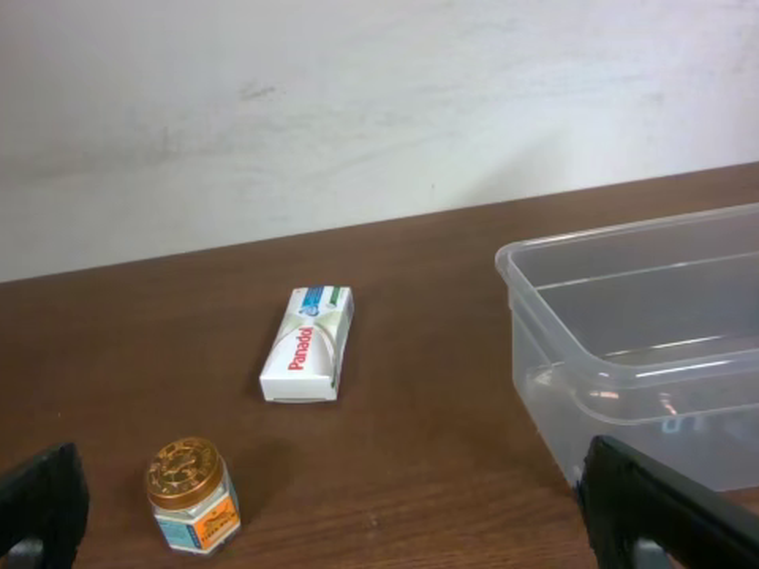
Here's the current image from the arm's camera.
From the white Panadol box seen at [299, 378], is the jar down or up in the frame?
Down
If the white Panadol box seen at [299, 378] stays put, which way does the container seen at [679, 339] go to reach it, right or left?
Left
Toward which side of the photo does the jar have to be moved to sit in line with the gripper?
Right
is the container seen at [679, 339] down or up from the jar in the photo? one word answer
Up
